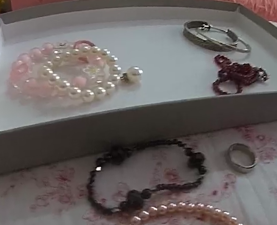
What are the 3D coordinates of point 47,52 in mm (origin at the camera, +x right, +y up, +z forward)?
(-83, 60, 231)

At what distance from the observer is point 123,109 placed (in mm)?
136

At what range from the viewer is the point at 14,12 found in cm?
26.2

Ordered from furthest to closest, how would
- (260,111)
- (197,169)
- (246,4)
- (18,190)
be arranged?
(246,4)
(260,111)
(197,169)
(18,190)

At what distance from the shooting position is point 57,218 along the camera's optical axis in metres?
0.123

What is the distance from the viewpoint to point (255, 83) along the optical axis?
0.769 feet

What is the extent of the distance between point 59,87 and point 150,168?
8.6 cm

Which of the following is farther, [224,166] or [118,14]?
[118,14]

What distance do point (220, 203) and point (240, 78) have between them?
12.8 centimetres

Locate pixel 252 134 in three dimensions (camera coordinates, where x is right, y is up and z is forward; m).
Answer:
(0.085, -0.013, 0.182)

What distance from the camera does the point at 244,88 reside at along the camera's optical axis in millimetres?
225

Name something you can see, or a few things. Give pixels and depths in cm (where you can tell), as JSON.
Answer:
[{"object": "gray tray", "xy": [151, 124], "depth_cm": 15.0}, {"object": "silver ring", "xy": [243, 158]}]

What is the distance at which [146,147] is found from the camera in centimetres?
16.3

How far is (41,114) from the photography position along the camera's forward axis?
178 millimetres

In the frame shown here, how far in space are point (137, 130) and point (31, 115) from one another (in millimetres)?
81

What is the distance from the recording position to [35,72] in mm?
197

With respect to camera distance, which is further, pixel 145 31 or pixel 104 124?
pixel 145 31

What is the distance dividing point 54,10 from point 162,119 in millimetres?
211
